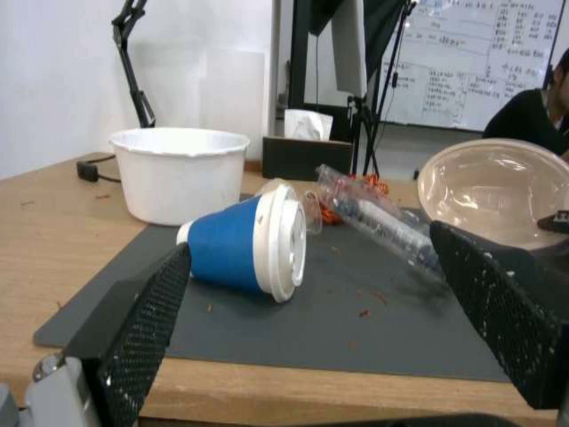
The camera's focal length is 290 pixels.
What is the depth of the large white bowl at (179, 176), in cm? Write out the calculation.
Physical size ≈ 17.9 cm
Opposite edges: (121, 176), (242, 176)
Apparent size = 242 − 121 = 121 px
Depth = focal length × physical size / apparent size = 290 × 17.9 / 121 = 42.9 cm
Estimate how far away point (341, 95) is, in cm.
257.8
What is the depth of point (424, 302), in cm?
31.3
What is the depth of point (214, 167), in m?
0.422
